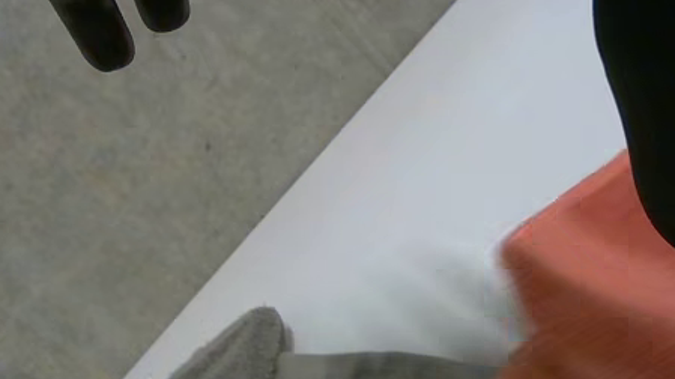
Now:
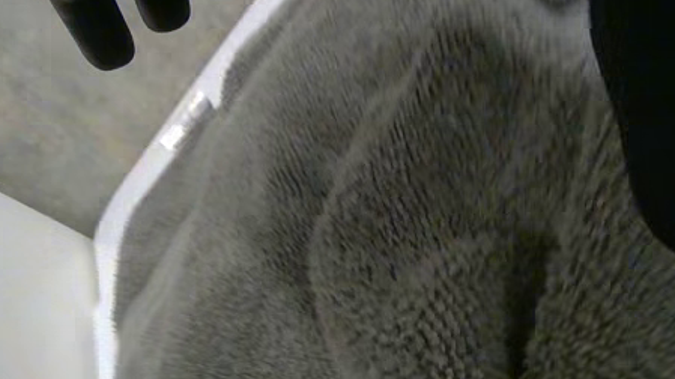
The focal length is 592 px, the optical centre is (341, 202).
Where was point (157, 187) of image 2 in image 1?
out of view
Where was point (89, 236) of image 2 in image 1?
out of view
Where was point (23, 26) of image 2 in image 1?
[33, 282]
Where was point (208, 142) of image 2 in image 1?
out of view
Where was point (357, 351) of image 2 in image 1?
out of view
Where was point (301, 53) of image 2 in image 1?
out of view
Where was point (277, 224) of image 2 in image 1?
out of view
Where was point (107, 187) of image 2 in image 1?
out of view
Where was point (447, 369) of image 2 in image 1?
out of view
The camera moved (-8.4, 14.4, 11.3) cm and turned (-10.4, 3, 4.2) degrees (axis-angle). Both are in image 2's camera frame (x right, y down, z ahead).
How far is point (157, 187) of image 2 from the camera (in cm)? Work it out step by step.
Same point in image 1: out of view, so can't triangulate
Depth ≈ 36.7 cm
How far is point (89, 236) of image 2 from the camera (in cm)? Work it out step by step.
Same point in image 1: out of view, so can't triangulate
Depth ≈ 54.3 cm
